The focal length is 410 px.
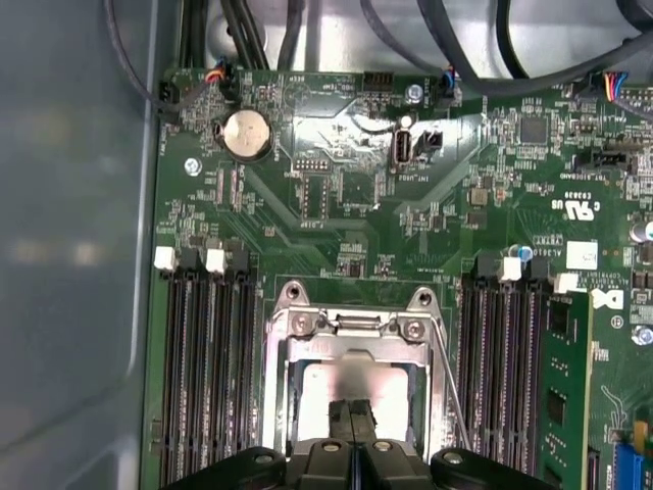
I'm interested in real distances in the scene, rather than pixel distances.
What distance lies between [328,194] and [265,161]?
3.1 centimetres

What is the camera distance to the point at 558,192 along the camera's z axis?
0.564ft

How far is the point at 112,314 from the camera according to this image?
15.2cm

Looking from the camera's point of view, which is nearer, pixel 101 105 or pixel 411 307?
pixel 101 105

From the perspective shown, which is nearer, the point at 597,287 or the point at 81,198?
the point at 81,198

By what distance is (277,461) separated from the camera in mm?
99

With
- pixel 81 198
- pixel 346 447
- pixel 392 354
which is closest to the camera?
pixel 346 447

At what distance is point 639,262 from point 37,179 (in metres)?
0.223

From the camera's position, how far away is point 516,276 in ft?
0.504

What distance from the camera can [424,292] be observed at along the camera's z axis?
0.171m

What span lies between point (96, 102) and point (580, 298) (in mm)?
182

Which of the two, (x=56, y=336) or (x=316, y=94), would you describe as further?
(x=316, y=94)

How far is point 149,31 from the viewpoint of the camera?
169 mm

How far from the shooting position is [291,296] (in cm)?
17.4

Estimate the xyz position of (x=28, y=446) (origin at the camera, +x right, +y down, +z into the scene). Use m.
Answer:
(-0.083, 0.055, 0.112)

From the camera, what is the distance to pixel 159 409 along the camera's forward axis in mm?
172

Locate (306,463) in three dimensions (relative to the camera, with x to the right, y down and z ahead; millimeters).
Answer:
(-4, 53, 100)

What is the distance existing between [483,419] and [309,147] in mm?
136

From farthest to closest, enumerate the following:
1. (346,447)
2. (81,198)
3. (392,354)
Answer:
(392,354), (81,198), (346,447)

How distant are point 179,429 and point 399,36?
0.664ft

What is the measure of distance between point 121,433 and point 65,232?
0.088 meters

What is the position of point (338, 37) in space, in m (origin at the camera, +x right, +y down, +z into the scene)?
(0.007, -0.100, 0.190)

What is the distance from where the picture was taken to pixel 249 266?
0.534 ft
